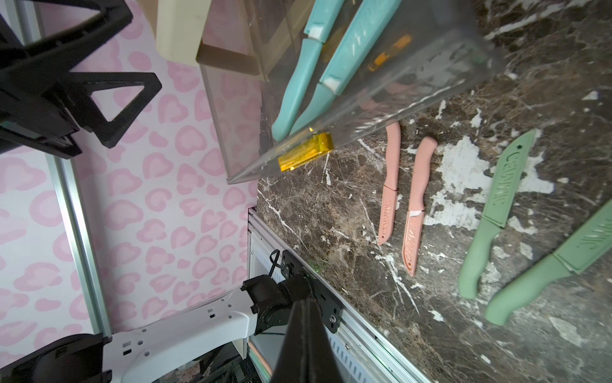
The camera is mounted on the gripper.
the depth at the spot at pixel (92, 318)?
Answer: 0.494 meters
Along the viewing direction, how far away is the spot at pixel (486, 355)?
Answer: 0.240 meters
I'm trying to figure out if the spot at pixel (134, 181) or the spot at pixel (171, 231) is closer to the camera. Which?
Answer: The spot at pixel (134, 181)
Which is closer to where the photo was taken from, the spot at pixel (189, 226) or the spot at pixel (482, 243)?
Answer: The spot at pixel (482, 243)
